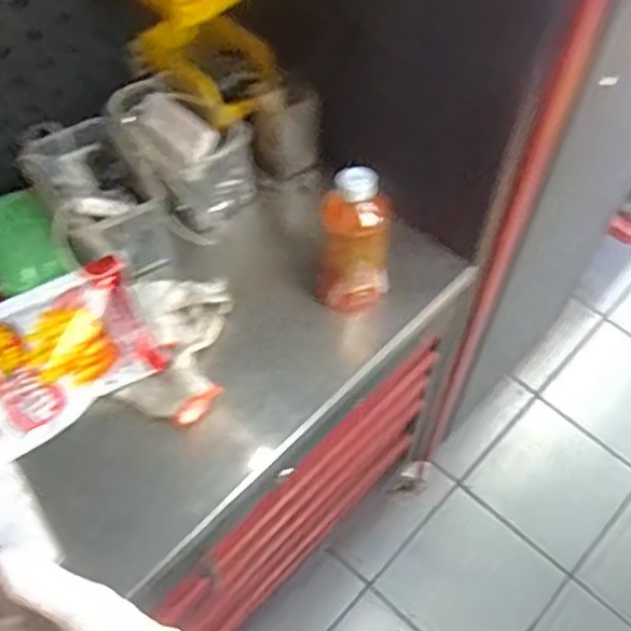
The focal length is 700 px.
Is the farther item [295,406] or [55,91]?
[55,91]

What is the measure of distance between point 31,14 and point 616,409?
4.792ft

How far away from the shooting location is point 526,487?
4.998 ft

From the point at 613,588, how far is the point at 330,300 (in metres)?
1.01

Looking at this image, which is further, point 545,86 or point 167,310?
point 167,310

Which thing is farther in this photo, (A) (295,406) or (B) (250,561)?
(B) (250,561)

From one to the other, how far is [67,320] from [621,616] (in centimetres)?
121.1

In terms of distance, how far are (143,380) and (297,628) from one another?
33.12 inches

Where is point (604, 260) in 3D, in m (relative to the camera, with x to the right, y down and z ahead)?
(0.746, -0.136, 1.792)

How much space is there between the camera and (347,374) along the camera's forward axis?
77.9 cm

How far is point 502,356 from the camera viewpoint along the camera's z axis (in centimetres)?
160.8

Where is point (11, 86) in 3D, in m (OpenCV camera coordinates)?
(-0.334, -0.249, 0.824)

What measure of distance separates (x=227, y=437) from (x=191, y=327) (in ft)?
0.44

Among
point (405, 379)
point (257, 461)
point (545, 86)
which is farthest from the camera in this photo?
point (405, 379)

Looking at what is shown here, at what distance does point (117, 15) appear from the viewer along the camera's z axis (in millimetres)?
876

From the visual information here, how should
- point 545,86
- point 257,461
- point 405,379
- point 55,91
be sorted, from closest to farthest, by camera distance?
1. point 545,86
2. point 257,461
3. point 55,91
4. point 405,379

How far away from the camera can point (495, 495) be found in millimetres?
1512

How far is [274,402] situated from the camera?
0.76 meters

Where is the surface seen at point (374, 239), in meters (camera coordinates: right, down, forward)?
(0.064, -0.076, 0.746)

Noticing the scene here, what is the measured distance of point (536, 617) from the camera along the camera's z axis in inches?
54.44

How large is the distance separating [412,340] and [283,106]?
32.5 centimetres

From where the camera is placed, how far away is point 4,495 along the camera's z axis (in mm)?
719

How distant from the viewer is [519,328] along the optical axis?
1.57 meters
